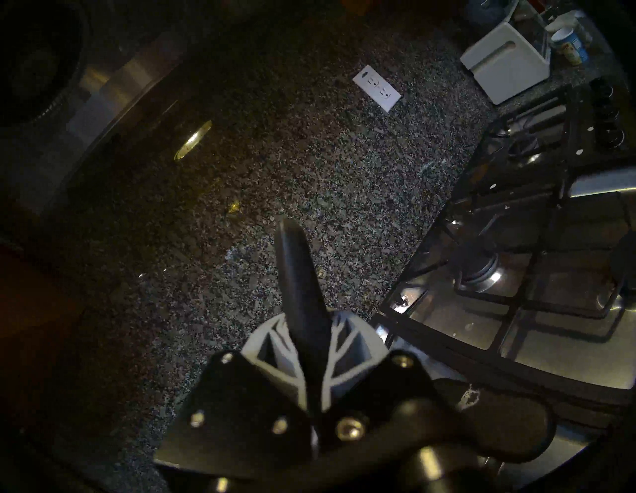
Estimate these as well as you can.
est. distance point (220, 323) to point (224, 230) (centimeters): 17.3
estimated depth of point (229, 94) (centimeters): 45.5
foreground pick, point (256, 57) vs point (121, 309): point (121, 309)
